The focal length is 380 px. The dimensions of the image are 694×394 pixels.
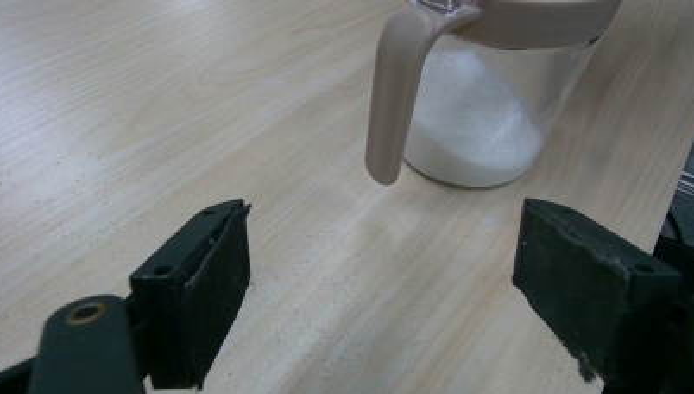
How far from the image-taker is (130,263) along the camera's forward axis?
0.536ft

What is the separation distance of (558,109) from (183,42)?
0.841ft

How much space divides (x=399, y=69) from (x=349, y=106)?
4.33 inches

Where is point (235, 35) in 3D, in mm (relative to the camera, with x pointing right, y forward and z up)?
(-85, 286, 124)

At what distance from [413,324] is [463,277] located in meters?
0.031

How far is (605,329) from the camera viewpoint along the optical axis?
0.226 ft

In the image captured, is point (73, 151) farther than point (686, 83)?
No

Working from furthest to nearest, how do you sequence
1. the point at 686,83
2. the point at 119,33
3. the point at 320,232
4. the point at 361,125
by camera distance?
the point at 119,33 > the point at 686,83 > the point at 361,125 > the point at 320,232

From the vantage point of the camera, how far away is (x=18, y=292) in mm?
155

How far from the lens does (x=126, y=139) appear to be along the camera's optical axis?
212 mm

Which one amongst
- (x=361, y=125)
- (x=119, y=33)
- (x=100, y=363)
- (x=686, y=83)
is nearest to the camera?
(x=100, y=363)

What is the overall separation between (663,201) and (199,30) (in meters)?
0.322

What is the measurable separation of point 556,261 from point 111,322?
0.087 meters

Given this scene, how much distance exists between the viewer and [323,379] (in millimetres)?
134

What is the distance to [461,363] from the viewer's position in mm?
137

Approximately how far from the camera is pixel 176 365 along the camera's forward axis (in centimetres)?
6.7

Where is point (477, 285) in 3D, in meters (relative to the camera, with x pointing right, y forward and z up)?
(0.055, 0.156, -0.037)

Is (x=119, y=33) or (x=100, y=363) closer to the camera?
(x=100, y=363)

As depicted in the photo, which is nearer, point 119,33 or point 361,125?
point 361,125

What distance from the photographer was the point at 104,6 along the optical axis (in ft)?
1.037

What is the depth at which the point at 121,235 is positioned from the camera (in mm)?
172

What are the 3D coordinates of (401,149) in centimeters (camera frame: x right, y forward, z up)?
(2.1, 14.7, 1.9)

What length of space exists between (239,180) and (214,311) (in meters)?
0.124
